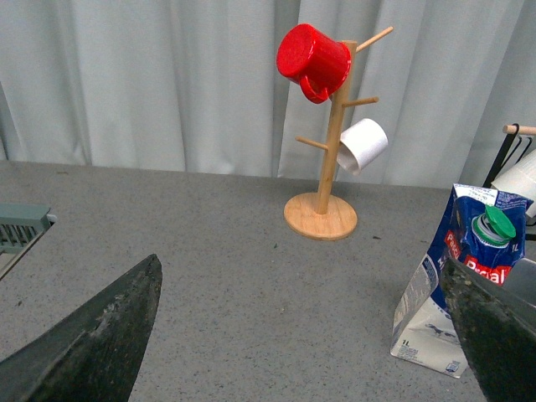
> how much do we shift the wrist sideways to center the fingers on the milk at pixel <465, 276>
right by 0.04 m
